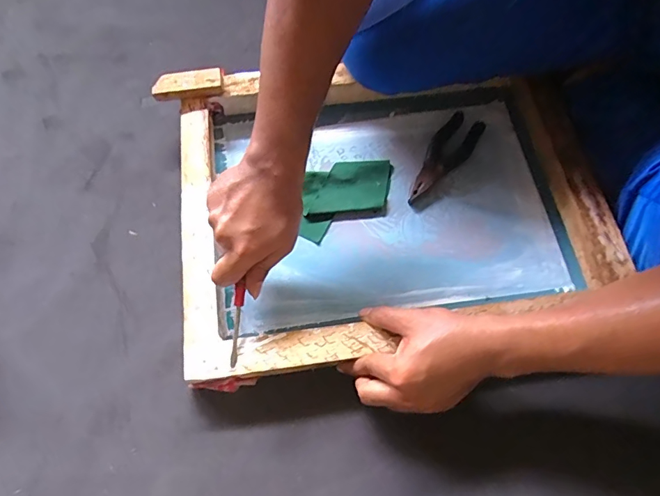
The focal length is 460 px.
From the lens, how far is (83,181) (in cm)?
56.5

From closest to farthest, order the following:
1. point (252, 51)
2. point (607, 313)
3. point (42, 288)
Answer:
point (607, 313), point (42, 288), point (252, 51)

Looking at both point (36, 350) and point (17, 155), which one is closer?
point (36, 350)

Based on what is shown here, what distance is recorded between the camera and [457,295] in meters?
0.52

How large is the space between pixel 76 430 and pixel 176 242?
0.714 feet

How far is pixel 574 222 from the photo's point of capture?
1.701ft

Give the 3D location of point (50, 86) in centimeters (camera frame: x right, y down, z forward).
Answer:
(-37.2, -21.6, 61.1)

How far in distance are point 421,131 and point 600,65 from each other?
0.702 ft

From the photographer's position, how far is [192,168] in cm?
53.4

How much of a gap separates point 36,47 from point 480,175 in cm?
62.2

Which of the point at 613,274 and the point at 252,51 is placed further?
the point at 252,51

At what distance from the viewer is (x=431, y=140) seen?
22.88 inches

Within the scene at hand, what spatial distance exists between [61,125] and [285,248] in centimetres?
36.9

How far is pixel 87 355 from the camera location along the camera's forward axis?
1.600ft

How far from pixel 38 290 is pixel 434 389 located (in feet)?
1.43

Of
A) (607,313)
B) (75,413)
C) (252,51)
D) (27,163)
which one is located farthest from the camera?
(252,51)

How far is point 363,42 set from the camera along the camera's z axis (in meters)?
0.48

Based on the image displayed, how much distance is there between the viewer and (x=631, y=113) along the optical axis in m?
0.52

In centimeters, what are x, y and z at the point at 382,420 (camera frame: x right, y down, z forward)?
(5.3, 17.5, 46.6)

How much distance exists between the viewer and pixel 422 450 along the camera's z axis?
0.45 m

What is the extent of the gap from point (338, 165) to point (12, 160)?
40.4cm

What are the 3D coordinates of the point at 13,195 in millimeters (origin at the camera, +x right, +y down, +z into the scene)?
(-383, -64, 555)

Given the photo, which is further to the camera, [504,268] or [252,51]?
[252,51]
